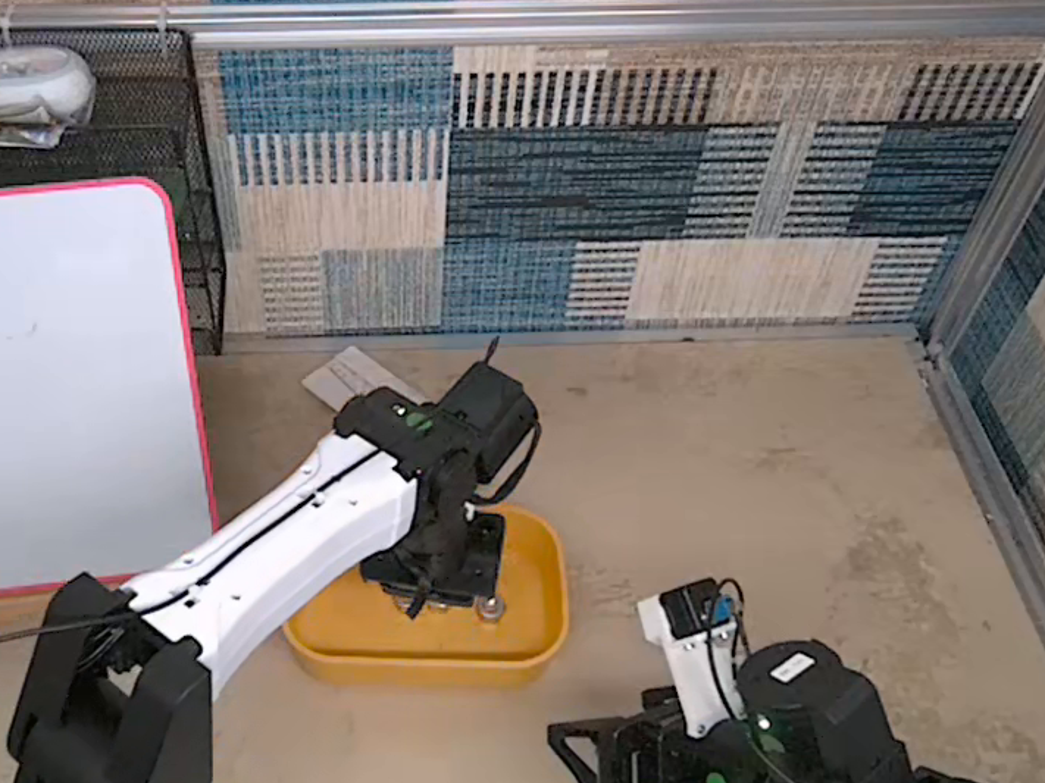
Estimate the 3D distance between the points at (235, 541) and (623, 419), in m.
0.668
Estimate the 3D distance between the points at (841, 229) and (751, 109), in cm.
20.3
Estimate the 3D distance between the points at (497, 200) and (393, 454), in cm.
56.3
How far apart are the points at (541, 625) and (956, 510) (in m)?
0.443
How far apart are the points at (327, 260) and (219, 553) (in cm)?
65.5
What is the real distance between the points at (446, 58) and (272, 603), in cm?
62.2
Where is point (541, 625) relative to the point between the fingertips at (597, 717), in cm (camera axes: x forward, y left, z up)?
20.8, 0.7, 3.3
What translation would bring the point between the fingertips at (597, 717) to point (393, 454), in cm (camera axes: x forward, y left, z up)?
-14.6, 14.8, 18.8
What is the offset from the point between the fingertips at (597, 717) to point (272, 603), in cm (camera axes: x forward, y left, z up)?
-22.0, 21.2, 11.2
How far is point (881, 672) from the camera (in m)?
0.974
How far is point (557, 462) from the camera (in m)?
1.121
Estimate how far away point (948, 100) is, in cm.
105.5
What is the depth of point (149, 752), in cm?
52.3
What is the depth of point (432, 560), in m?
0.771
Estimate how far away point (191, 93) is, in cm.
97.9
